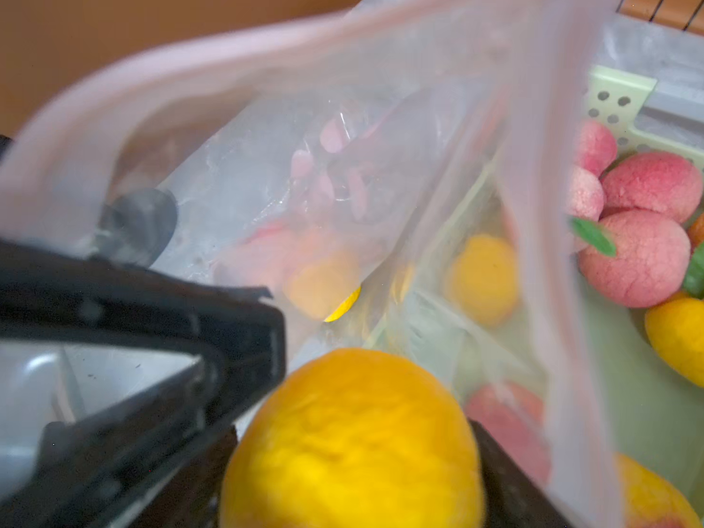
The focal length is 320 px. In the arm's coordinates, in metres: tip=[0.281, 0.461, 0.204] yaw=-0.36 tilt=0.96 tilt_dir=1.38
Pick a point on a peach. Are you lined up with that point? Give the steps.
Peach: at (641, 276)
Spot straight below the gripper: (403, 439)
Offset right in the picture ≈ 0.165 m
Offset up in the picture ≈ 0.089 m
Picture right, in the arm's axes = (cos(yaw), sin(yaw)) = (cos(-0.36), sin(-0.36)) = (0.936, -0.352)
Picture up, in the arm's axes = (-sin(yaw), cos(yaw)) = (0.352, 0.936)
Move = offset right × picture right + offset up × picture up = 0.165 × (0.936, -0.352) + 0.089 × (0.352, 0.936) = (0.186, 0.025) m
Target = tip + move = (0.281, 0.461) + (0.186, 0.025) = (0.467, 0.486) m
Length of the move = √(0.186² + 0.025²) = 0.188 m
Lined up (within 0.02 m)? 0.188 ≥ 0.02, so no
